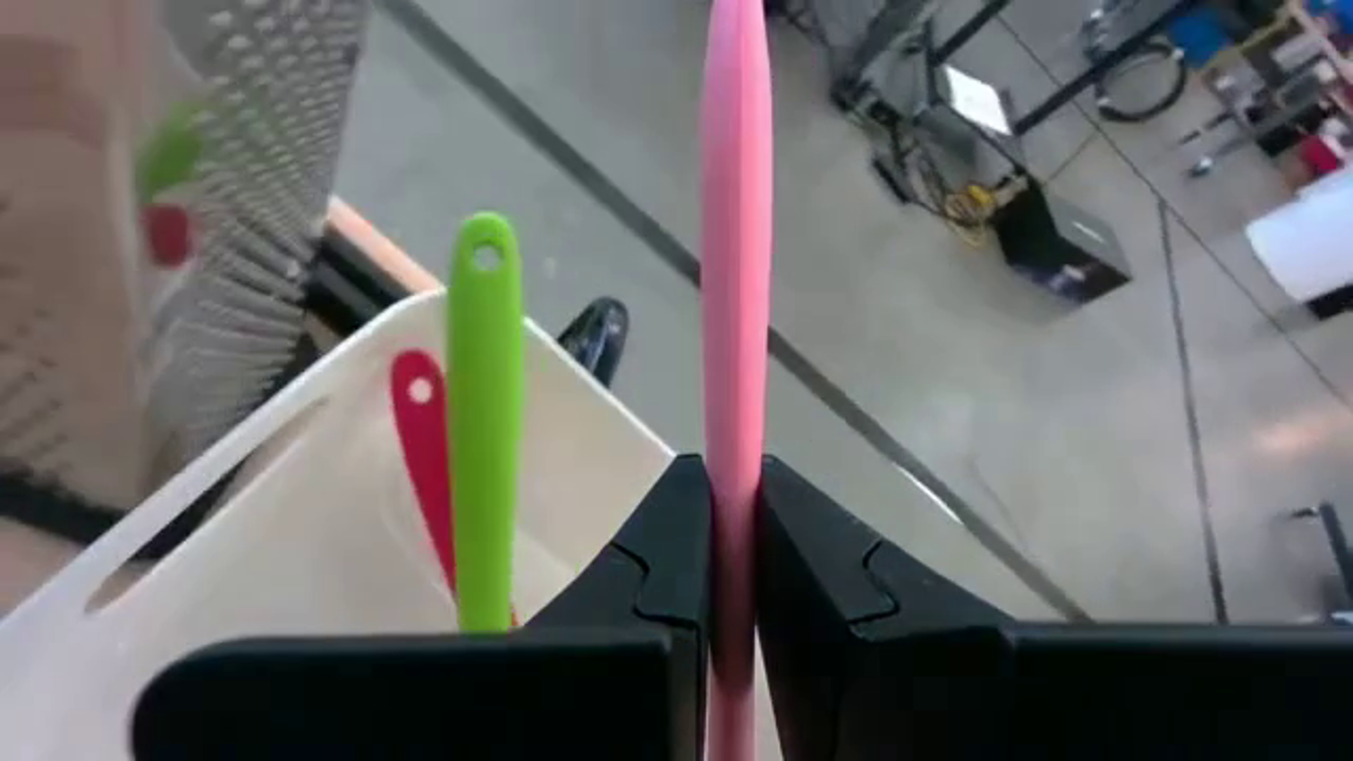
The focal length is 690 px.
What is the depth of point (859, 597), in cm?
6.4
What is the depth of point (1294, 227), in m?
4.089
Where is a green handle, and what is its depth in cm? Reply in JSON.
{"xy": [487, 349], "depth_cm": 15.9}
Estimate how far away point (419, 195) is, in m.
1.345
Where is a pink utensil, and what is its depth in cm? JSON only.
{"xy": [734, 98], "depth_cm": 9.4}
